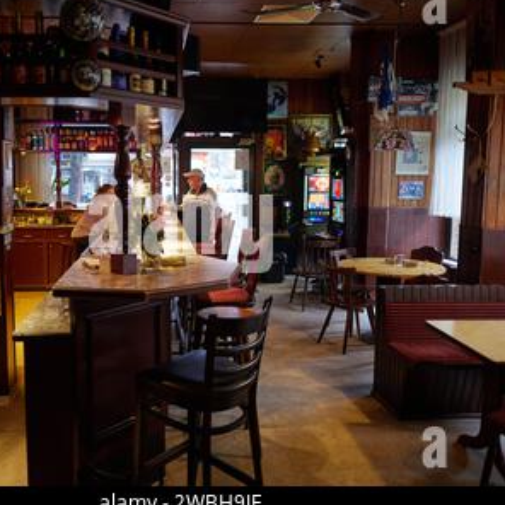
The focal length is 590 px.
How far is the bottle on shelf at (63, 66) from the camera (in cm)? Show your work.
Endpoints: (60, 46), (63, 83)
True size ≈ 17.0 cm
Size in the image = √((63 - 60)² + (83 - 46)²) = 37 px
Distance from the camera = focal length · true size / size in the image = 590 · 17.0 / 37 = 271.1 cm
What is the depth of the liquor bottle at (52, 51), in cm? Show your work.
Endpoints: (52, 26), (51, 82)
True size ≈ 25.5 cm
Size in the image = √((52 - 51)² + (82 - 26)²) = 56 px
Distance from the camera = focal length · true size / size in the image = 590 · 25.5 / 56 = 268.7 cm
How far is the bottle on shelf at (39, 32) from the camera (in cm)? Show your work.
Endpoints: (37, 12), (40, 84)
True size ≈ 33.1 cm
Size in the image = √((40 - 37)² + (84 - 12)²) = 72 px
Distance from the camera = focal length · true size / size in the image = 590 · 33.1 / 72 = 271.2 cm
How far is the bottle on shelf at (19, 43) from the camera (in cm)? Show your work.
Endpoints: (21, 13), (17, 84)
True size ≈ 32.5 cm
Size in the image = √((21 - 17)² + (84 - 13)²) = 71 px
Distance from the camera = focal length · true size / size in the image = 590 · 32.5 / 71 = 270.1 cm
